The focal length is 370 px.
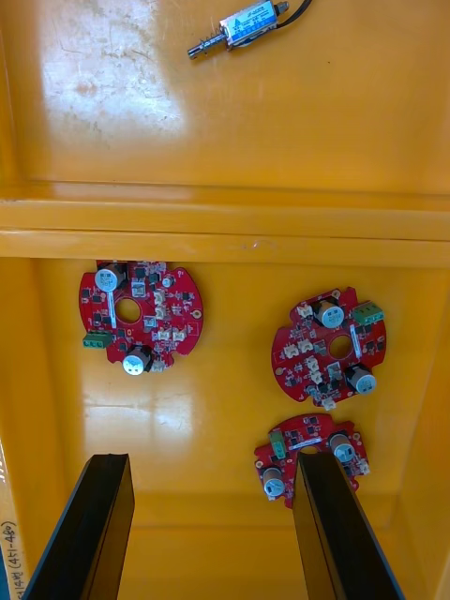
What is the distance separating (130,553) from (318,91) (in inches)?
15.48

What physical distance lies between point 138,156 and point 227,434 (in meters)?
0.227

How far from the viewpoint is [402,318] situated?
0.275 meters

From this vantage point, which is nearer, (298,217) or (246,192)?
(298,217)

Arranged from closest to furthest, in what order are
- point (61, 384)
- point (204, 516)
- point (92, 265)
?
point (92, 265)
point (61, 384)
point (204, 516)

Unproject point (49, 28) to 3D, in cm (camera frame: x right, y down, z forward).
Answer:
(-9.8, -15.4, 21.3)

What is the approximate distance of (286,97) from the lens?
0.743 feet

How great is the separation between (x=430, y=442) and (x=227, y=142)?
0.276 meters

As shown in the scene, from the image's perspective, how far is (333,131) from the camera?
0.233m

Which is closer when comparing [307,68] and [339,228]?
[339,228]

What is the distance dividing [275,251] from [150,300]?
0.103 m

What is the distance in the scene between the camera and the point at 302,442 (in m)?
0.303

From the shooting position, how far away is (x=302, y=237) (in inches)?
7.47

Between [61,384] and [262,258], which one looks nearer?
[262,258]

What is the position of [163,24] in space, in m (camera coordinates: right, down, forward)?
(-0.031, -0.156, 0.213)

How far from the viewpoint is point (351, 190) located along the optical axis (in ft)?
0.803

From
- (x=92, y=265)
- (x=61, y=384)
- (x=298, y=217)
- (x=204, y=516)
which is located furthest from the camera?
(x=204, y=516)

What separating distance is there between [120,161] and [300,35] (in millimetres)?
133

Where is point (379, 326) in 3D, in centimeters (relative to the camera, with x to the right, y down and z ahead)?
(12.2, 2.6, 27.4)

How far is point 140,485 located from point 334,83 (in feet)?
1.143

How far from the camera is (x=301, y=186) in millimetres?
243

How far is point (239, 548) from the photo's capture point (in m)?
0.327

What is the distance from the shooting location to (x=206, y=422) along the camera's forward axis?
0.303m
